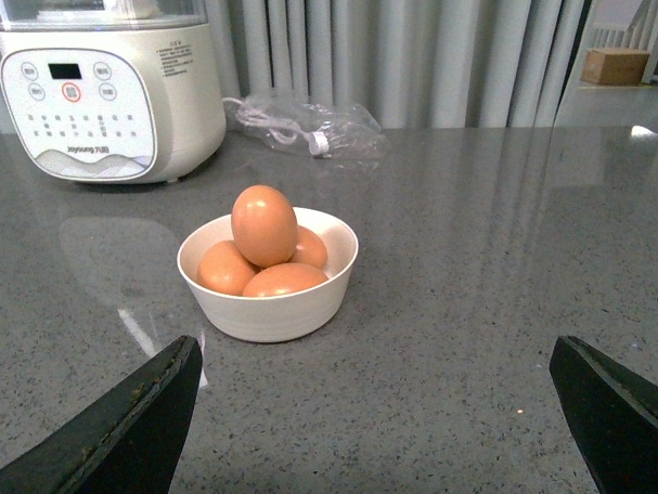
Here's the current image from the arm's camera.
distance from camera to the white bowl (centimeters)?
about 23.9 cm
How much distance separates the camera from the egg at pixel column 265, row 225 (centimeters)?
about 26.2 cm
Quick check: how far is the spot at pixel column 121, row 102 from the spot at pixel column 24, row 237 (centimeters)?
about 15.8 cm
Check which of the spot at pixel column 584, row 15 and the spot at pixel column 377, row 230 is farther from the camera.
the spot at pixel column 584, row 15
